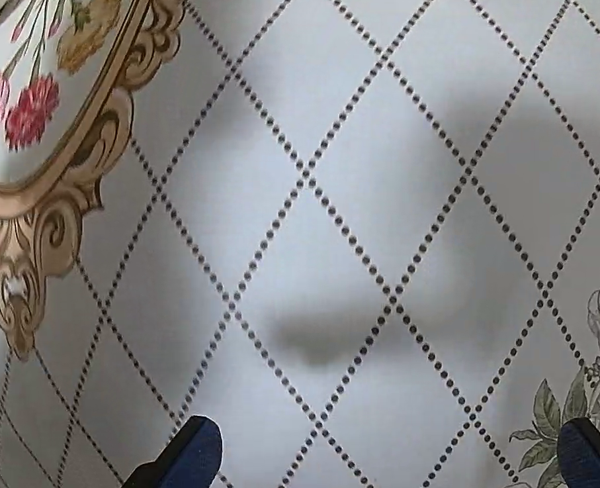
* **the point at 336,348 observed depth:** 6.4 inches
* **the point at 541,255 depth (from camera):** 6.0 inches
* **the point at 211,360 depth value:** 6.7 inches
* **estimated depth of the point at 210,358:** 6.7 inches
